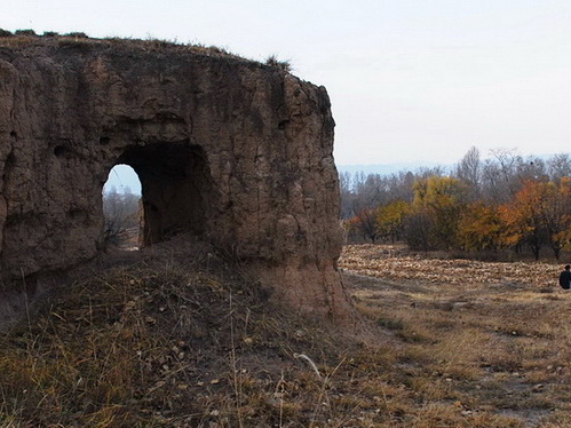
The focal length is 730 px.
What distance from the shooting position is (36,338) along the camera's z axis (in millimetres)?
8625

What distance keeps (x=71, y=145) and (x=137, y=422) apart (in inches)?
172

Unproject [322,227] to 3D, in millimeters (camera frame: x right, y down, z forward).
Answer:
(573, 205, 11291)

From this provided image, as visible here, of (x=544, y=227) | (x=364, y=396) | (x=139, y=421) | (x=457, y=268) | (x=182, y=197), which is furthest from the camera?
(x=544, y=227)

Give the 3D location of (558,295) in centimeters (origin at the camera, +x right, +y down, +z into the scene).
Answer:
(776, 232, 2031)

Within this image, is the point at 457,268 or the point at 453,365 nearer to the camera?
the point at 453,365

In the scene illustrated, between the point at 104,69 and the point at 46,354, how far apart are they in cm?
408

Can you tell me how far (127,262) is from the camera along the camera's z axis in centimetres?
1048

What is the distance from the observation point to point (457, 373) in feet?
31.4

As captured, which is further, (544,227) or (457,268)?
(544,227)

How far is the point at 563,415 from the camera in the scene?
7.92 meters

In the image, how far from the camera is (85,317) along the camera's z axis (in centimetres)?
898

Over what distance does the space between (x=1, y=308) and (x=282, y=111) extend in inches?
188

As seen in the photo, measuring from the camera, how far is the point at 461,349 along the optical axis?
35.9 ft

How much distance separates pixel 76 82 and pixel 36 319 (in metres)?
3.21

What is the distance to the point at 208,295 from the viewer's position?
32.3ft

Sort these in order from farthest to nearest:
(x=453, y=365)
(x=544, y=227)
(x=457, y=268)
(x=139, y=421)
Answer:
(x=544, y=227)
(x=457, y=268)
(x=453, y=365)
(x=139, y=421)

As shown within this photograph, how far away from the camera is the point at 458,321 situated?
13.7 metres

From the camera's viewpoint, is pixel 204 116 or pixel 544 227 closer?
pixel 204 116

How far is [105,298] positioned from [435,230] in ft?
126

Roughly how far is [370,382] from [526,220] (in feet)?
119

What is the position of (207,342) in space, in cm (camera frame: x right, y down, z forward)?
(-95, 158, 896)

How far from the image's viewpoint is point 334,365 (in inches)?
371
